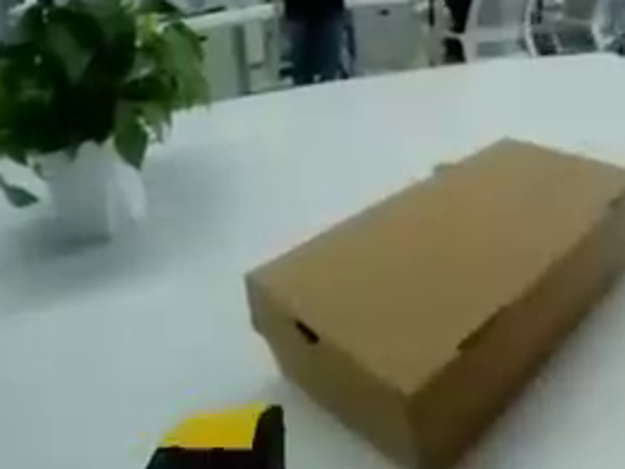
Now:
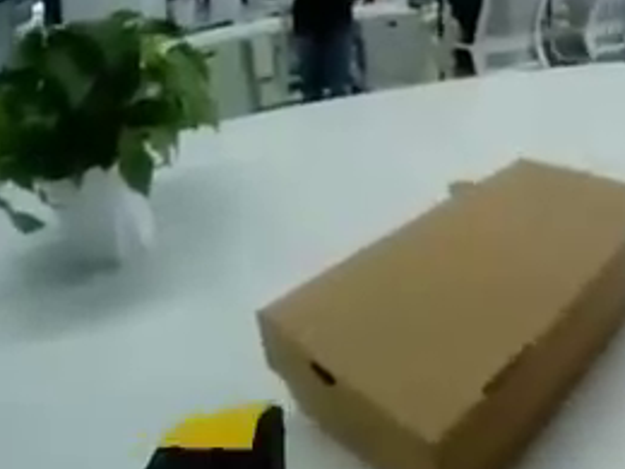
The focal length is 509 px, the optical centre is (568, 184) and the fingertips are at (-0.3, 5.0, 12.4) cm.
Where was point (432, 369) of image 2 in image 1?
[411, 330]
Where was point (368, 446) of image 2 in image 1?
[346, 406]
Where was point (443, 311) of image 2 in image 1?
[423, 276]
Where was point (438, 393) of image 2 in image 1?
[416, 352]
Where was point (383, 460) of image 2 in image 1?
[359, 420]
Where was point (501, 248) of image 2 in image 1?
[480, 221]
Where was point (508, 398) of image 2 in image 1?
[484, 356]
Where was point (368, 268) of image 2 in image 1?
[351, 237]
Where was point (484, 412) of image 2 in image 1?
[459, 367]
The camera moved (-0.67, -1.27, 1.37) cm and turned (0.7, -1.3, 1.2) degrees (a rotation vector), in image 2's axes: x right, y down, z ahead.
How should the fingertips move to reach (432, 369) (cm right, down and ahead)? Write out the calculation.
Same point in image 1: (411, 330)
Lens distortion: too large to triangulate
Depth ≈ 23.9 cm
Right of the camera ≈ -6.9 cm
Down from the camera ≈ 9.4 cm
Offset = (right, down, depth) - fingertips = (-6.9, 9.4, 23.9) - (-0.3, 5.0, 12.4) = (-6.6, 4.4, 11.5) cm
Between the fingers? no
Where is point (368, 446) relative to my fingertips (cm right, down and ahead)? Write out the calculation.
Same point in image 1: (346, 406)
Lens distortion: too large to triangulate
Depth ≈ 24.6 cm
Right of the camera ≈ -11.4 cm
Down from the camera ≈ 14.9 cm
Offset = (right, down, depth) - fingertips = (-11.4, 14.9, 24.6) - (-0.3, 5.0, 12.4) = (-11.1, 9.9, 12.2) cm
Between the fingers? no
